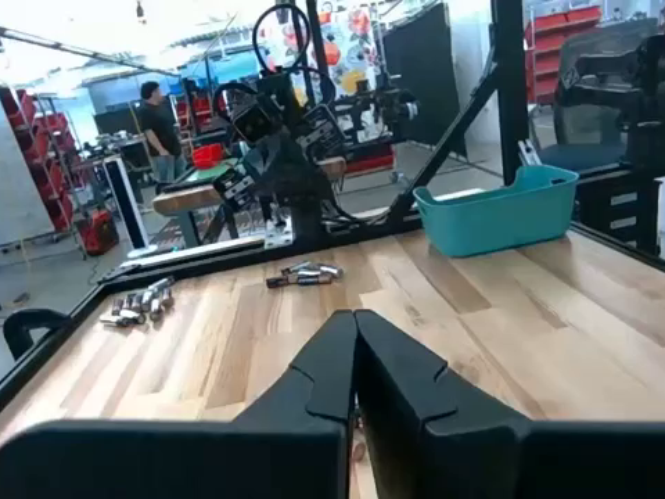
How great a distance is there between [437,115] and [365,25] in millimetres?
1191

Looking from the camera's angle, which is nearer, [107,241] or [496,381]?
[496,381]

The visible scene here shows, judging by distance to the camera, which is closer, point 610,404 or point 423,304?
point 610,404

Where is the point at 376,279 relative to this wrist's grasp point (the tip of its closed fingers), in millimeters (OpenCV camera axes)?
(52, 20, 496)

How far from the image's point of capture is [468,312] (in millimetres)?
481

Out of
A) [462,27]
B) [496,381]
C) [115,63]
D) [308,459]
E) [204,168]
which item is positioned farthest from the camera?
[462,27]

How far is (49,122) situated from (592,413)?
5.471 meters

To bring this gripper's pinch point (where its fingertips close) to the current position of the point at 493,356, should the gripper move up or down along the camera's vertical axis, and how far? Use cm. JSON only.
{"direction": "down", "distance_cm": 7.5}

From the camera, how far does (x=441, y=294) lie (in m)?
0.531

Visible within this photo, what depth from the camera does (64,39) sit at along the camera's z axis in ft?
13.945

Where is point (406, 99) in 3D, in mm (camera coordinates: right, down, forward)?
(274, -559, 1682)

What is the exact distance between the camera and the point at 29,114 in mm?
4382

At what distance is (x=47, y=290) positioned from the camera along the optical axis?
3.731 meters

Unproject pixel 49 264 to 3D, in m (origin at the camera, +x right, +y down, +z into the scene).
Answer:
(-2.989, 0.154, 4.600)

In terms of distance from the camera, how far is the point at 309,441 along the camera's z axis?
0.035m

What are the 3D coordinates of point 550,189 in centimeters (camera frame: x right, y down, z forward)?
(27.7, -7.7, 57.9)

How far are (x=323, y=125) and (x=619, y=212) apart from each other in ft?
1.803

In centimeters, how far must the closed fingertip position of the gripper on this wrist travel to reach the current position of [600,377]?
32.6

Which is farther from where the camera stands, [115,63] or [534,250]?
[115,63]

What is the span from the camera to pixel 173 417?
403 millimetres

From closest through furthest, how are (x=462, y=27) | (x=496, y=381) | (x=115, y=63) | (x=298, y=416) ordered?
(x=298, y=416)
(x=496, y=381)
(x=115, y=63)
(x=462, y=27)

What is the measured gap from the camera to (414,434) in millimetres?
63

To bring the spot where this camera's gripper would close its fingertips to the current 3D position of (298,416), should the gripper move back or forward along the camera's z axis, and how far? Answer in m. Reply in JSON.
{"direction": "back", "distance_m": 0.052}

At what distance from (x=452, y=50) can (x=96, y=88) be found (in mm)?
3808

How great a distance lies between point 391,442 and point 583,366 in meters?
0.358

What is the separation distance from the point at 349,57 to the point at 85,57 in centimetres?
263.3

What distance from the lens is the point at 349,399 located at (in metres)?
0.064
